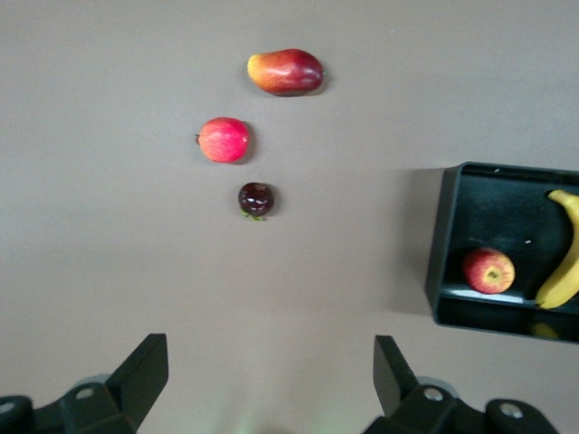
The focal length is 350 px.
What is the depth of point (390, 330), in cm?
63.5
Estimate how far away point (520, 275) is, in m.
0.587
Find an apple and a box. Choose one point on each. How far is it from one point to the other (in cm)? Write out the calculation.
Apple: at (488, 270), depth ≈ 52.8 cm
Box: at (440, 258), depth ≈ 52.4 cm
Gap in the image plane ≈ 7.9 cm
Depth gap = 52.8 - 52.4 = 0.4 cm
Distance = √(gap in the image plane² + depth gap²) = √(7.9² + 0.4²) = 7.9 cm
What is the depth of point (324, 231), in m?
0.622
